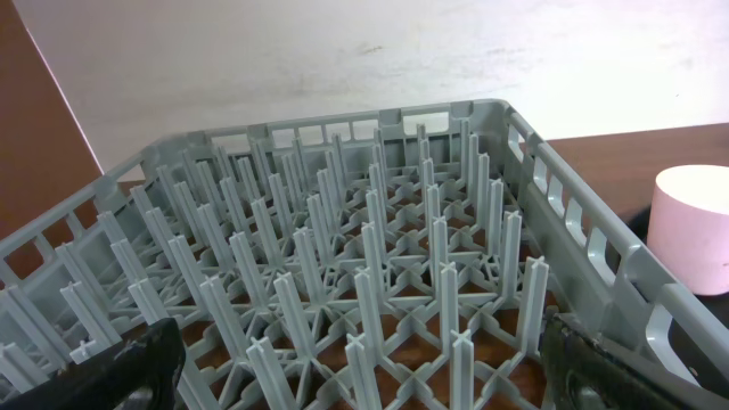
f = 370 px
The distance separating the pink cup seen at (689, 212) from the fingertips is twenty-nine centimetres.
